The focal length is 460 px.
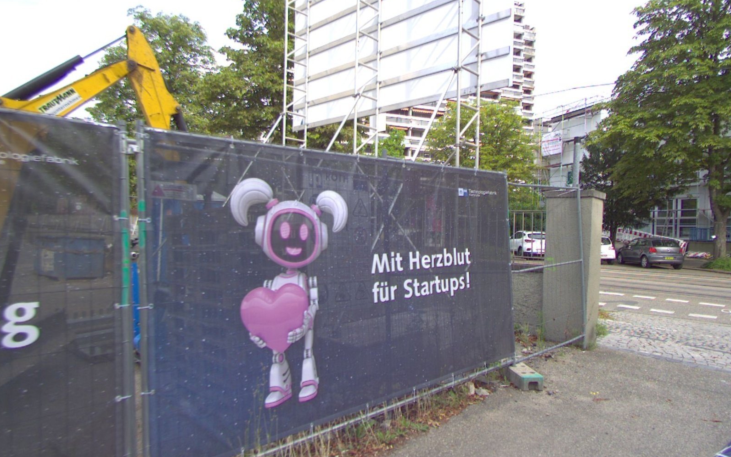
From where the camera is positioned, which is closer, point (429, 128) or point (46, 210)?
point (46, 210)

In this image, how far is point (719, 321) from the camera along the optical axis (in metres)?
8.88

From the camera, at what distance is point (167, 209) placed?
94.3 inches

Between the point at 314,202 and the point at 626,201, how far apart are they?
28.1m

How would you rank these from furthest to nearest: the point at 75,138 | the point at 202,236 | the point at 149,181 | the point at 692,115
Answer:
1. the point at 692,115
2. the point at 202,236
3. the point at 149,181
4. the point at 75,138

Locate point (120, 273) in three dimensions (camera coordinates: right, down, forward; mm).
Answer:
(-1200, 213, 2231)

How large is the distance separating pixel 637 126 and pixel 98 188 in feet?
76.3

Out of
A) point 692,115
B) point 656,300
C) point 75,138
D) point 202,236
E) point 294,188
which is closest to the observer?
point 75,138

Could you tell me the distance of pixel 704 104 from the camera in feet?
60.7

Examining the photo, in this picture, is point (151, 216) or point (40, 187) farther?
point (151, 216)

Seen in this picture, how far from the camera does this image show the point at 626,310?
389 inches

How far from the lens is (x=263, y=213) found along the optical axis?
276cm

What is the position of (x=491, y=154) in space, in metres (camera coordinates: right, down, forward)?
(7.99, -4.50, 28.90)

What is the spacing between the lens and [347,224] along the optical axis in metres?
3.27

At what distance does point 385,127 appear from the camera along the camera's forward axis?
7.94 metres

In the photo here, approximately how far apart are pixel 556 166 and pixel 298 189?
143ft

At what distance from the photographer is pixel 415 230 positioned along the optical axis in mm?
3649

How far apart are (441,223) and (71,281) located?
2.67m

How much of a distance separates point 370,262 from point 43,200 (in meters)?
2.03

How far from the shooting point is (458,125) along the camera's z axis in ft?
20.1

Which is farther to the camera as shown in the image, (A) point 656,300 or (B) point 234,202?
(A) point 656,300

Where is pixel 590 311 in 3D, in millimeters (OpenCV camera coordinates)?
(4502, 1588, 9137)

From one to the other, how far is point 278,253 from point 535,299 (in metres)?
4.56
